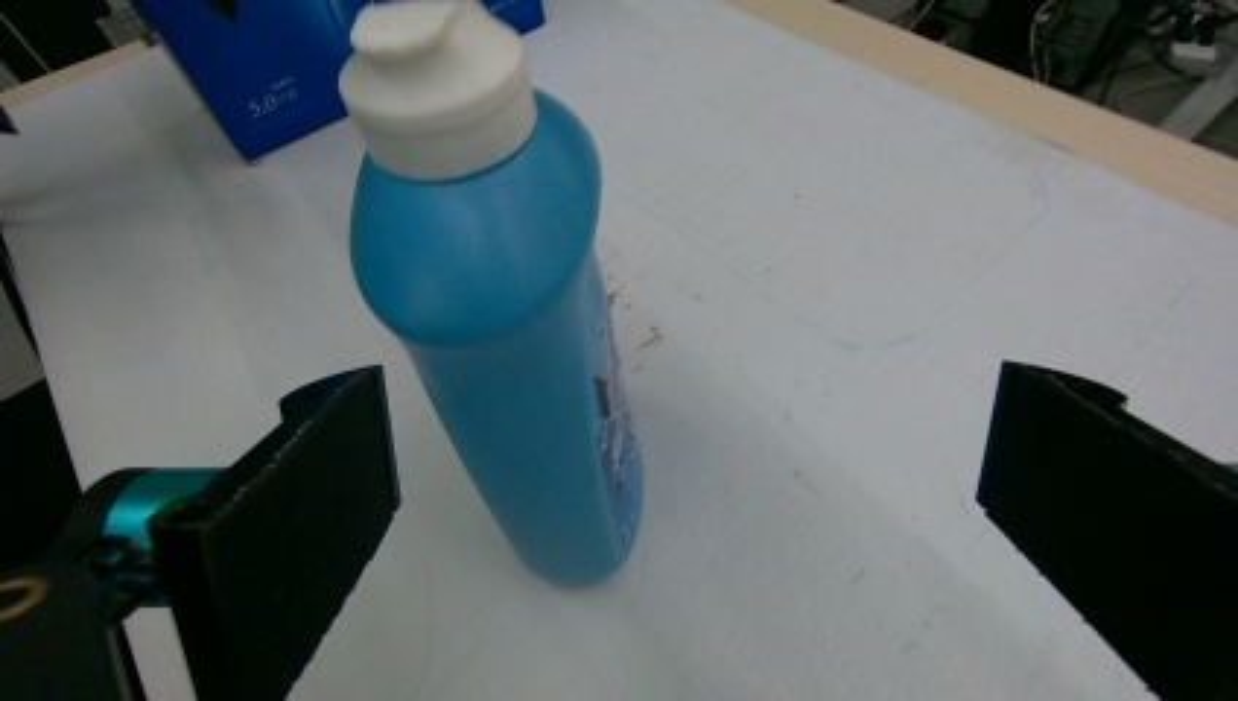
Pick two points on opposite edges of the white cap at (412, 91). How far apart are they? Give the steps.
True span ≈ 3.2 cm
Edge pixels: (343, 95), (530, 85)
Span in the image = √((530 - 343)² + (95 - 85)²) = 187 px
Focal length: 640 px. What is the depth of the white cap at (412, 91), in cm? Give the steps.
Depth = focal length × true span / span in the image = 640 × 3.2 / 187 = 11.0 cm
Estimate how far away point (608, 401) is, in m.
0.169
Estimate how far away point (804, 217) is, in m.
0.345
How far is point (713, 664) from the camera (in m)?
0.218
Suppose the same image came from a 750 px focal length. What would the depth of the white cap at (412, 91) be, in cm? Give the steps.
Depth = focal length × true span / span in the image = 750 × 3.2 / 187 = 12.8 cm
